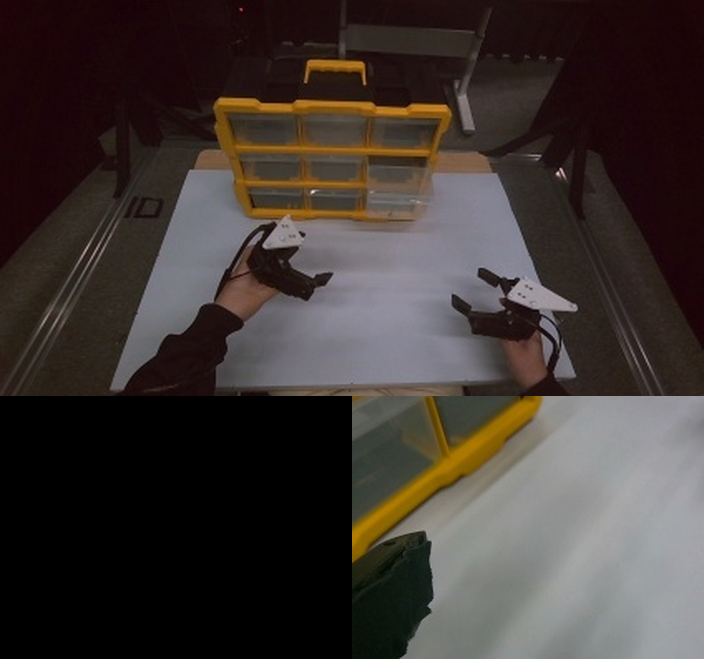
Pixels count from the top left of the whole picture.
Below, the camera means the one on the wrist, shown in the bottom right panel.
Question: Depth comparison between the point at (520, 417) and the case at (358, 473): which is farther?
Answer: The point at (520, 417).

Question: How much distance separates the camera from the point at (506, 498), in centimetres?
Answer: 28.0 centimetres.

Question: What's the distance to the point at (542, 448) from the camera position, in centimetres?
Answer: 32.0 centimetres.

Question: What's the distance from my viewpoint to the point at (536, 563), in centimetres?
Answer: 23.7 centimetres.

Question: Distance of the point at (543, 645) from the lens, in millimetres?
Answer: 199 millimetres.

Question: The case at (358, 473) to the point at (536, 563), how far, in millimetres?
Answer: 144 millimetres.

